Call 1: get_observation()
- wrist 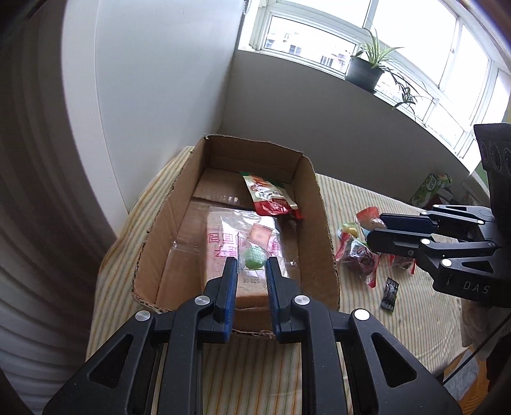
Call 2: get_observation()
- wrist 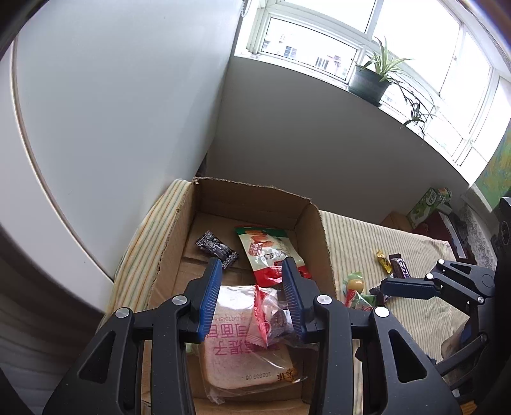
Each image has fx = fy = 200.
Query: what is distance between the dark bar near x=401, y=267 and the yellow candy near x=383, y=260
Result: roughly 42 millimeters
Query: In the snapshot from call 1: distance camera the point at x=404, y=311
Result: Roughly 202 millimeters.
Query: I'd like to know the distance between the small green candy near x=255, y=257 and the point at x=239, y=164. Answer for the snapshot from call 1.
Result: Approximately 190 millimeters.
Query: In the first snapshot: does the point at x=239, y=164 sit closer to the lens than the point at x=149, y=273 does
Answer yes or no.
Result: no
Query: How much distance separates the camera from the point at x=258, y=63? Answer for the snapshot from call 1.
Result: That's 542 millimeters.
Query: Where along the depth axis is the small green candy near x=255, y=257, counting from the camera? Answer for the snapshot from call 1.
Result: The small green candy near x=255, y=257 sits about 168 millimeters away.
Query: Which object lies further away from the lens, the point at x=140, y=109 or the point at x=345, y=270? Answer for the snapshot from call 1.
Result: The farther one is the point at x=345, y=270.
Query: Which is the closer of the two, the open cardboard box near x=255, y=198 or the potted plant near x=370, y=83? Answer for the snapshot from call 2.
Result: The open cardboard box is closer.
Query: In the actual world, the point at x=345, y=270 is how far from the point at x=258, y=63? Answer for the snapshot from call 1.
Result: Roughly 678 millimeters in a straight line.
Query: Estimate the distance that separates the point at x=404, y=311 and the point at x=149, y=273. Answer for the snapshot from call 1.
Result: roughly 339 millimeters
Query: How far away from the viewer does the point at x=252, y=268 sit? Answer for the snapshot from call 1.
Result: 163 millimeters, roughly.
